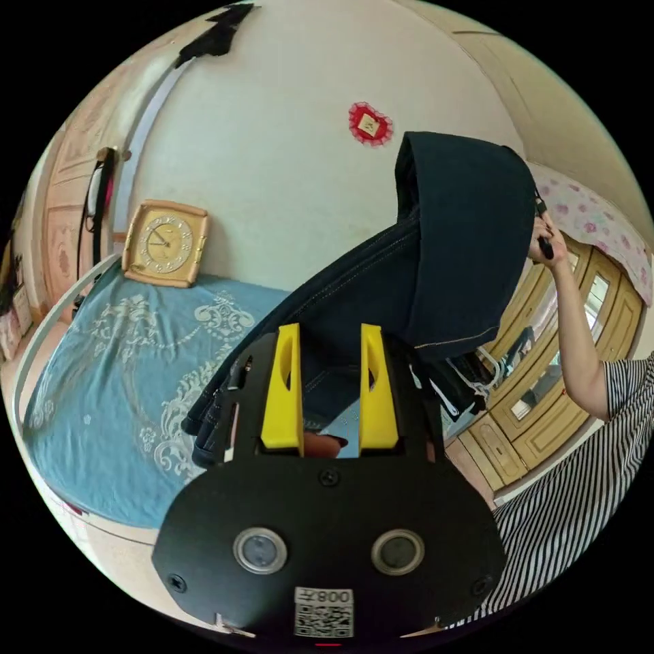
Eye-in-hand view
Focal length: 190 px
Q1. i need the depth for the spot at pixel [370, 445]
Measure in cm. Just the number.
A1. 6.1

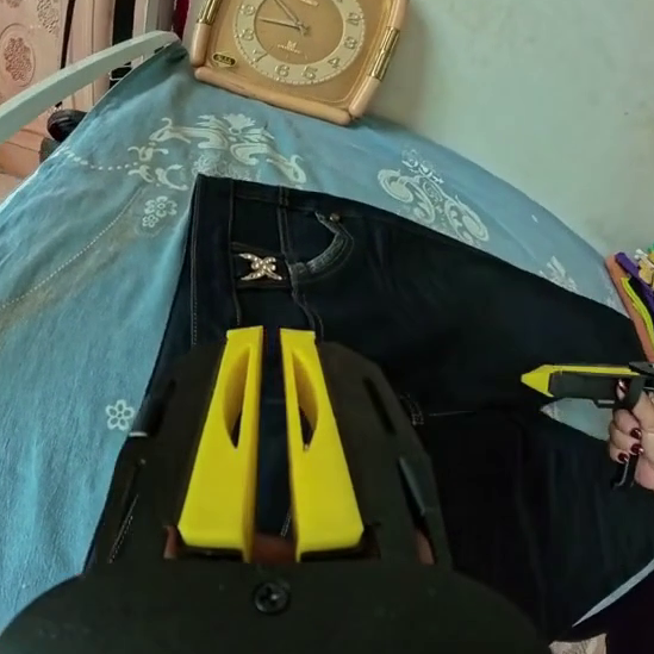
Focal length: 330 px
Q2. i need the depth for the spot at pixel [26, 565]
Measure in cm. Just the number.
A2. 15.9

